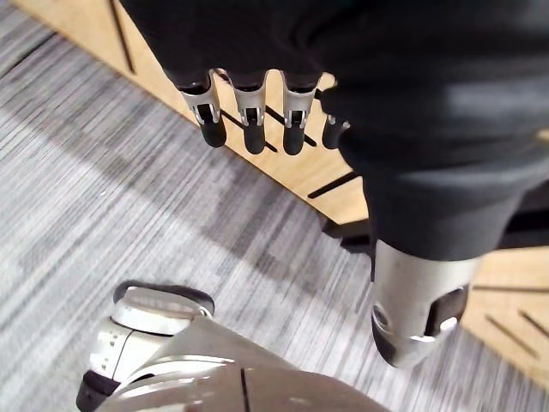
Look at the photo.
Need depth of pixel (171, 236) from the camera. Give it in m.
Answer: Looks like 0.607 meters.
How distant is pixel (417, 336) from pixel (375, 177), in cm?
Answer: The distance is about 5.4 centimeters.
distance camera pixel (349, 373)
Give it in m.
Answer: About 0.679 meters from the camera.
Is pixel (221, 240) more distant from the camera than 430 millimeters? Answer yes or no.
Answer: Yes
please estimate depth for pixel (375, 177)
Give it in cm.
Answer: Somewhere near 6.2 centimeters.
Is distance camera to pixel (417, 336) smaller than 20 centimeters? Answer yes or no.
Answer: Yes
